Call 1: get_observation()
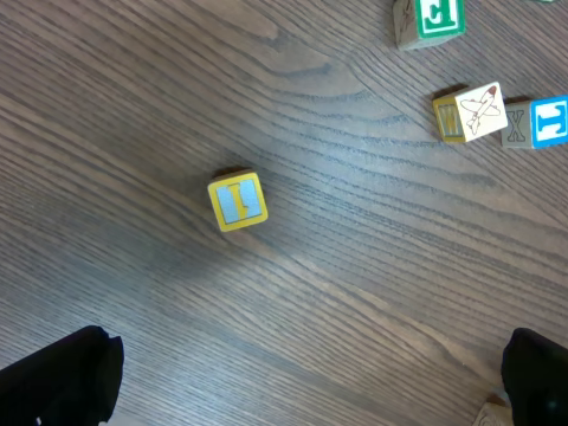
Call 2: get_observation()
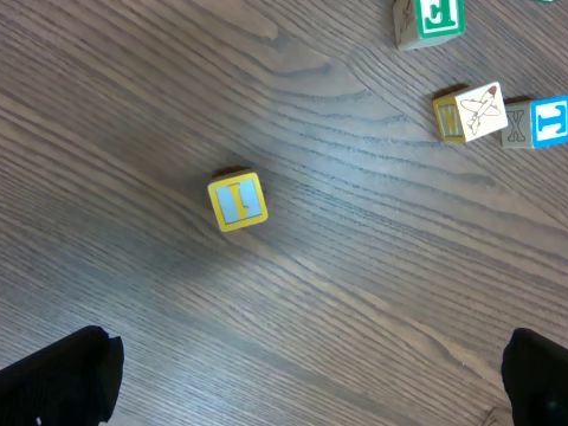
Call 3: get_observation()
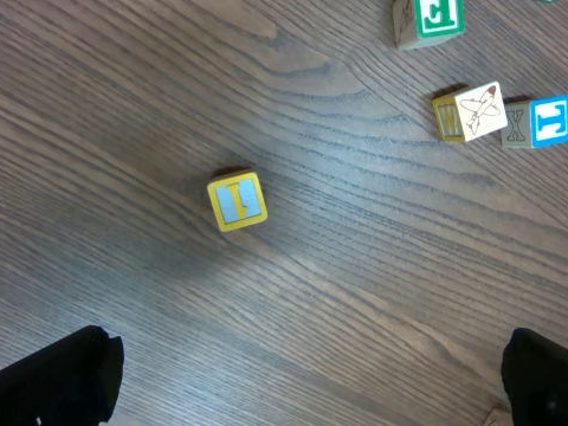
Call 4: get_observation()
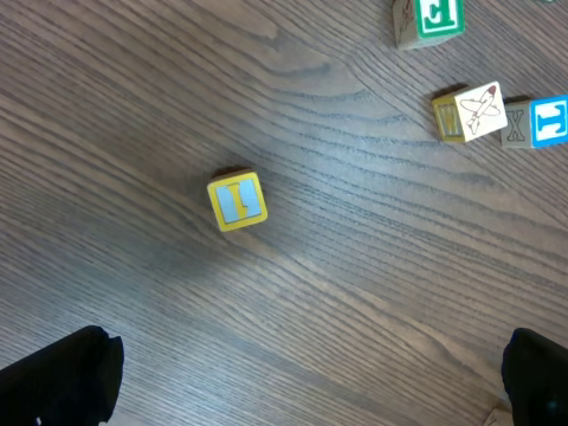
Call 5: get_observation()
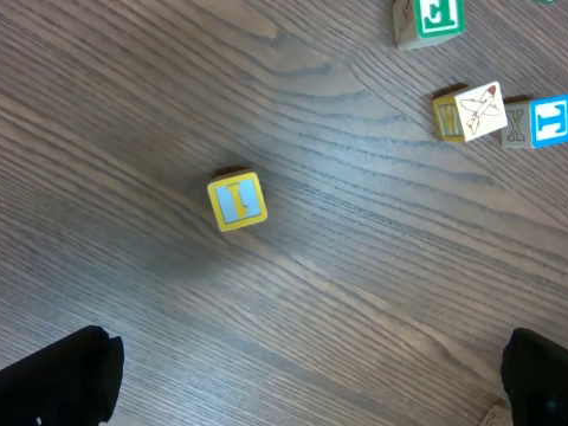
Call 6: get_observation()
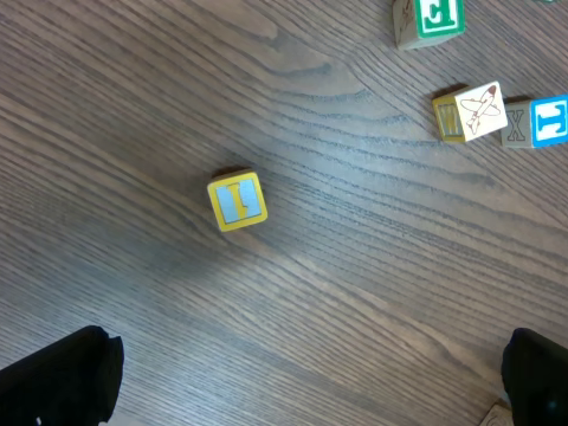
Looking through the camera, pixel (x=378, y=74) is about 25 cm away.
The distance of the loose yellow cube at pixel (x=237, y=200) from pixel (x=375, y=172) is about 10 cm.
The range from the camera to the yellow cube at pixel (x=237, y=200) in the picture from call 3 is 23 cm.
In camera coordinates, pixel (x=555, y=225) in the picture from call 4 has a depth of 29 cm.
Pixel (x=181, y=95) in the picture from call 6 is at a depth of 24 cm.
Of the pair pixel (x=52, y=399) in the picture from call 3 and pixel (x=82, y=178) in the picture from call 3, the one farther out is pixel (x=82, y=178) in the picture from call 3.
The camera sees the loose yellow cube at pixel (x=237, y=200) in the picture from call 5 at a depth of 23 cm.
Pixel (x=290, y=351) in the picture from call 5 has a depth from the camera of 28 cm.
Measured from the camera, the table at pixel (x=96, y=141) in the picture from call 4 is 24 cm away.
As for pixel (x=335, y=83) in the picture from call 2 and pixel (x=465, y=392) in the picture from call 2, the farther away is pixel (x=465, y=392) in the picture from call 2.
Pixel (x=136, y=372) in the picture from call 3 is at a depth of 27 cm.
